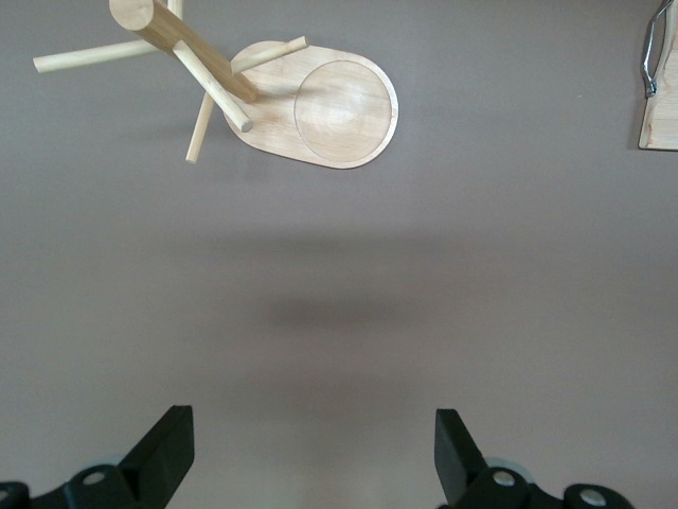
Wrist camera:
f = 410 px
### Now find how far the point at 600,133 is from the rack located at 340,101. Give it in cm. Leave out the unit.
32.9

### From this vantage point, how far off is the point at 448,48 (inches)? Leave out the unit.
19.3

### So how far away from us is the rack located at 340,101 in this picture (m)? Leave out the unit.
0.501

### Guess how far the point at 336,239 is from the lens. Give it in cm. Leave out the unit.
54.4

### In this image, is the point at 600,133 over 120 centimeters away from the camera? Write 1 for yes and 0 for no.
0

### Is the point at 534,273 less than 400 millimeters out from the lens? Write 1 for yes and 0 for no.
0

